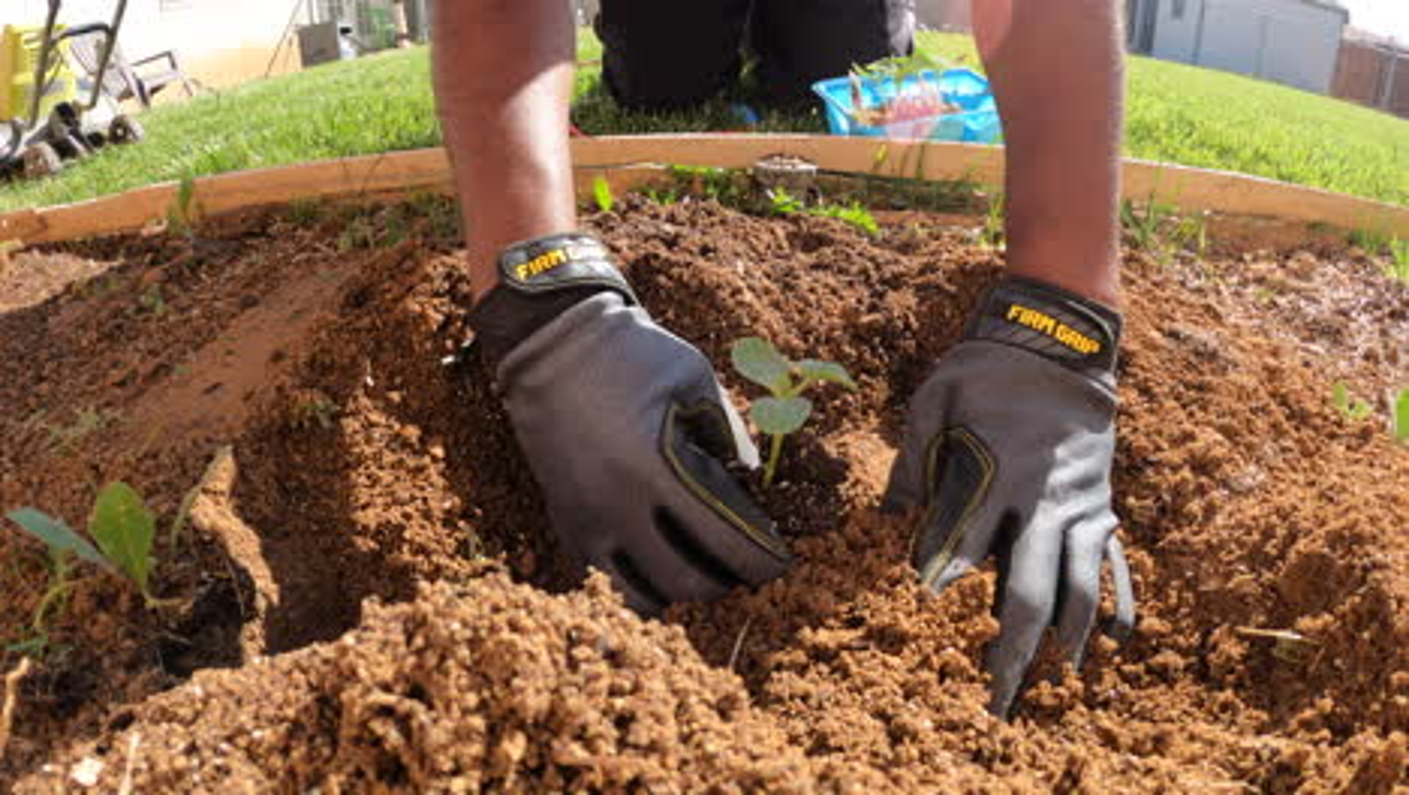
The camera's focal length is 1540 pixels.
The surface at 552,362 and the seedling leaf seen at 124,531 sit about 0.22 m from each other.
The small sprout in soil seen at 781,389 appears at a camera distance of 0.79 m.
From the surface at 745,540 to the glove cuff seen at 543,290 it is 0.18 m.
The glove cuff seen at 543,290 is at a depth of 0.81 m.
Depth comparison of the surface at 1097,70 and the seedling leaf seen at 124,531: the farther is the surface at 1097,70.
